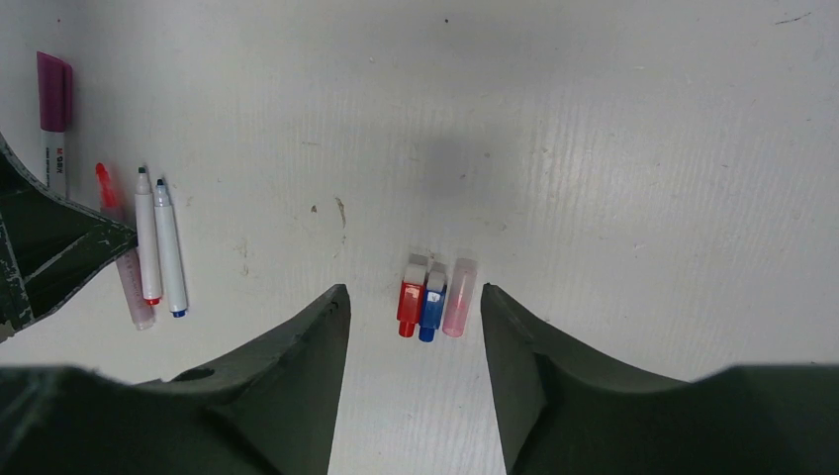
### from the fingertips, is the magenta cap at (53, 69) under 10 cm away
No.

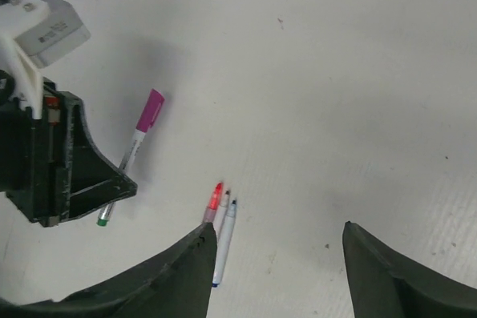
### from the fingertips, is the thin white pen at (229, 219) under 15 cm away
No.

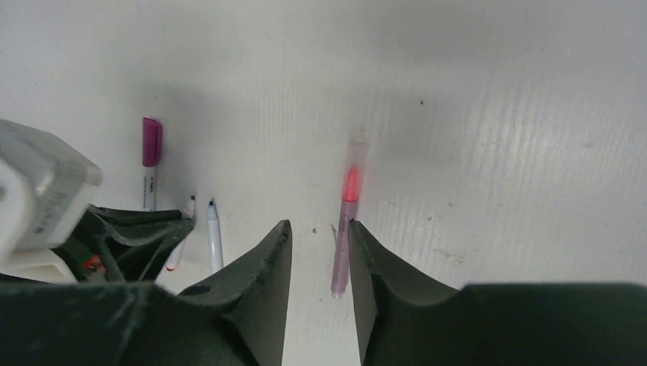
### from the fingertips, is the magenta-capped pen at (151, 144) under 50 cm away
Yes.

